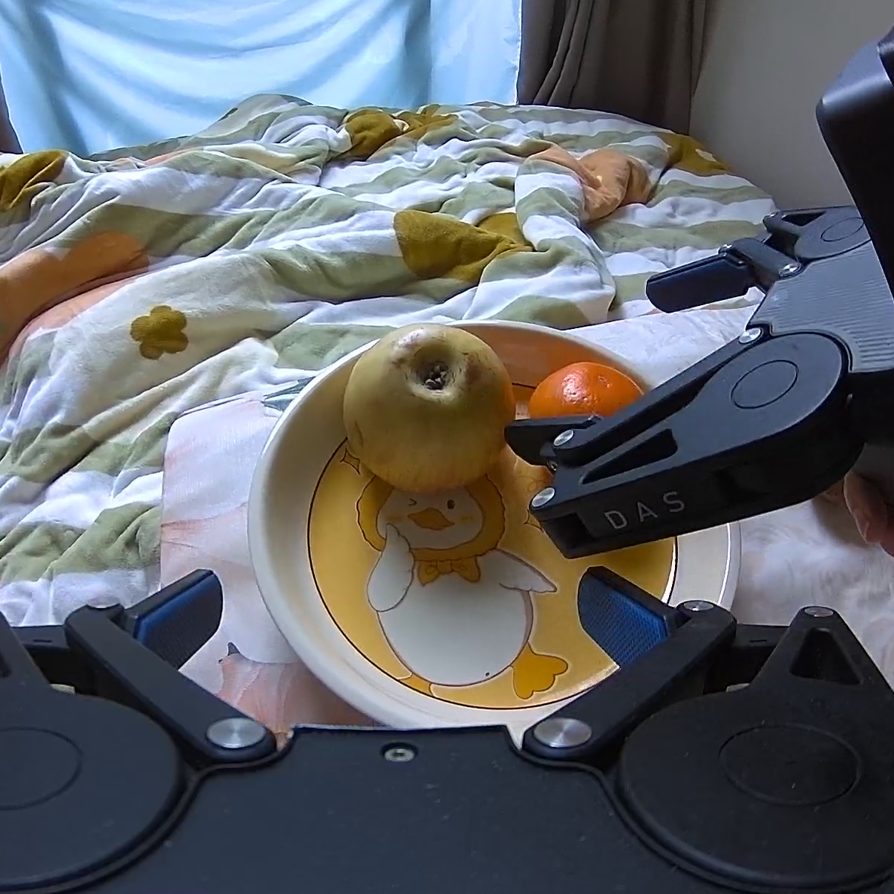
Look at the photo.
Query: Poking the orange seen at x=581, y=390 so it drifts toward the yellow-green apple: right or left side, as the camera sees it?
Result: Right
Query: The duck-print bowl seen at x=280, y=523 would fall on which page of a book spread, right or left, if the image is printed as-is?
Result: Left
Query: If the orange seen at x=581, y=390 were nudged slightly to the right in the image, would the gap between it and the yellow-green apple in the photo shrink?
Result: No
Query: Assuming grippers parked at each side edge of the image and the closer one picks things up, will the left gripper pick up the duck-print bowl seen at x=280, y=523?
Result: Yes
